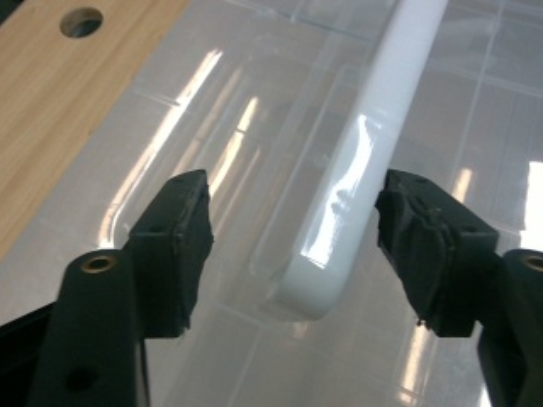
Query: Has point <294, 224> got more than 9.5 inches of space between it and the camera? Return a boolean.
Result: true
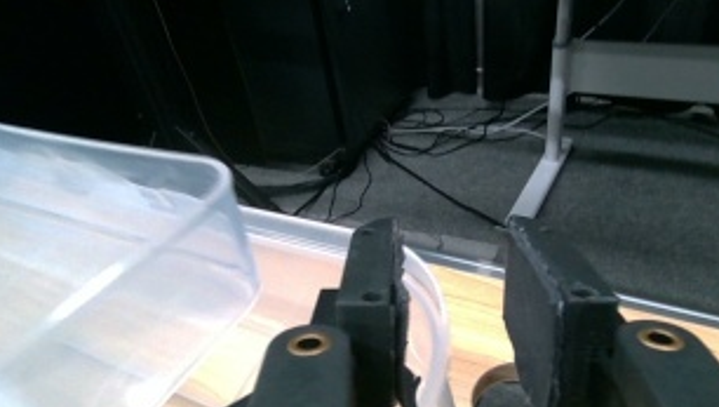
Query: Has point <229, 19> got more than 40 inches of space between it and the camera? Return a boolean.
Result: true
